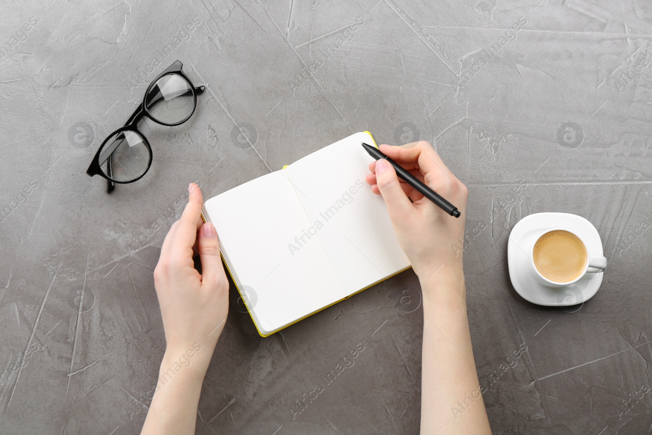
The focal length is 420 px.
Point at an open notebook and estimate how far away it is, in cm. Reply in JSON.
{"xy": [306, 235], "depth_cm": 45.0}
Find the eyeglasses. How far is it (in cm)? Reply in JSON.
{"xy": [132, 141], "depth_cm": 47.2}
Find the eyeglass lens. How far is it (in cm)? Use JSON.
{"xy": [125, 156], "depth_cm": 47.6}
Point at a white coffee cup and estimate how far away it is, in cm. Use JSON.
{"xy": [588, 265], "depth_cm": 42.1}
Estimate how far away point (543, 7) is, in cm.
51.6
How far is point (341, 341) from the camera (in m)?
0.466
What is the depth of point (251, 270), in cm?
44.4
